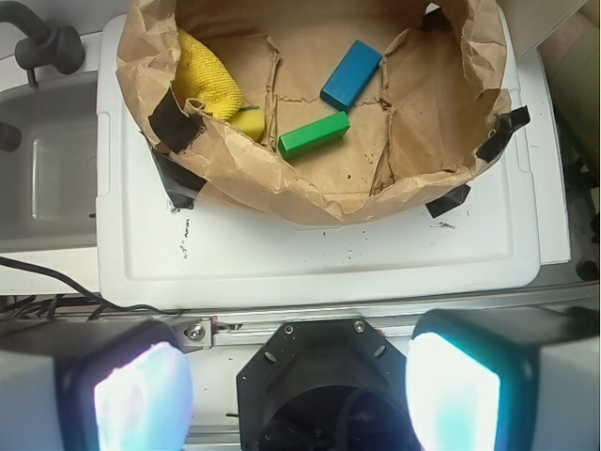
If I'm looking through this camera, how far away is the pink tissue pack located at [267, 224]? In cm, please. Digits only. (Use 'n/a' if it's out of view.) n/a
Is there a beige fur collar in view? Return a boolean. False
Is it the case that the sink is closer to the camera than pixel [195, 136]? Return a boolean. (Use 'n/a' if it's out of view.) False
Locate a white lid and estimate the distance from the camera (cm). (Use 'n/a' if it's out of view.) [310, 255], 28.3 cm
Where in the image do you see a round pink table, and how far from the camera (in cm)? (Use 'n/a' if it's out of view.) n/a
